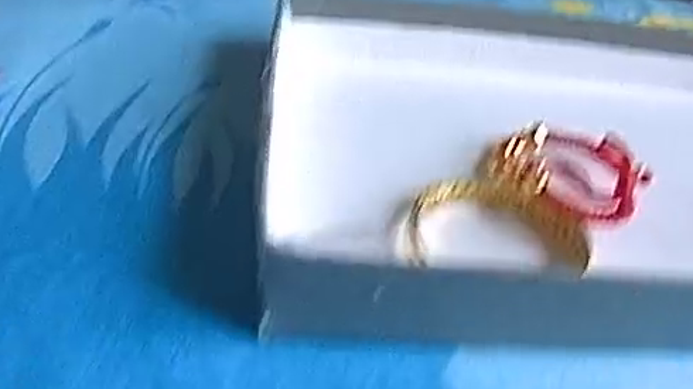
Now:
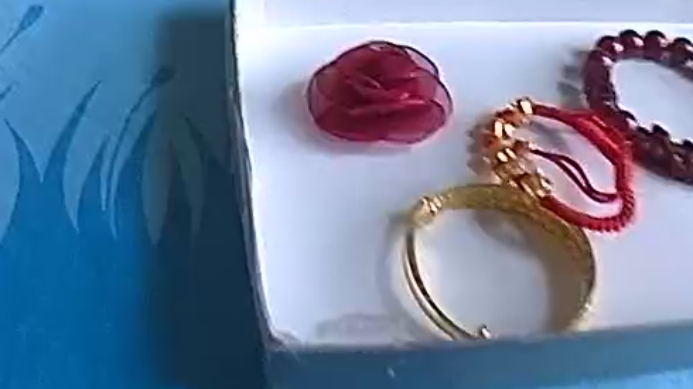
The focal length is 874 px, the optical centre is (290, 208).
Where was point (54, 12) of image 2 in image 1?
[119, 27]
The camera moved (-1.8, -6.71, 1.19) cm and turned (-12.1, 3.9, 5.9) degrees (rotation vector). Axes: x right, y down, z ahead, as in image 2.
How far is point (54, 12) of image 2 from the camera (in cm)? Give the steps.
Match in image 1: (119, 27)
Lens distortion: too large to triangulate
Depth by eye ≈ 32.6 cm
